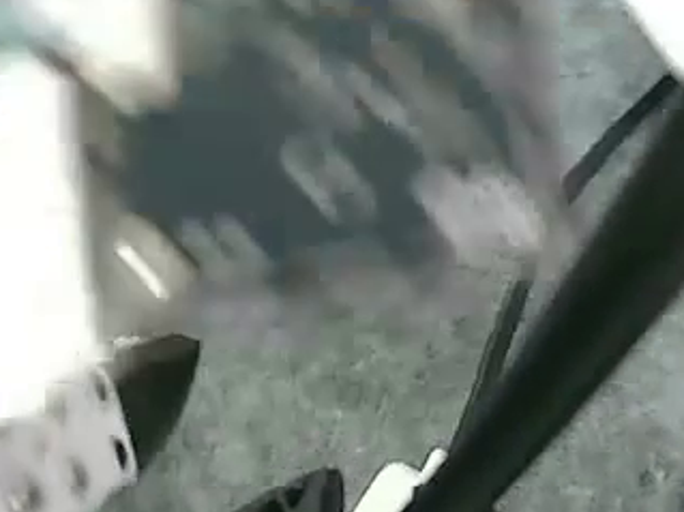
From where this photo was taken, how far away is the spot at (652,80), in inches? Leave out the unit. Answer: 11.0
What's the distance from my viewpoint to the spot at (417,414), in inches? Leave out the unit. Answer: 9.8
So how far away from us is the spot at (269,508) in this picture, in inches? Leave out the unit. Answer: 4.7
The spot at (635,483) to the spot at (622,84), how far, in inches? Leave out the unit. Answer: 4.5
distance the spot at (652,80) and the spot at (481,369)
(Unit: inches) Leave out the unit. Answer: 3.9
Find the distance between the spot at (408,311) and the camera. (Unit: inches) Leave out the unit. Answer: 10.4
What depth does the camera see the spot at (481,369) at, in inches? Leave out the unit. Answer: 10.0
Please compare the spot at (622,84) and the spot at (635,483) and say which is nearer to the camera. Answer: spot at (635,483)
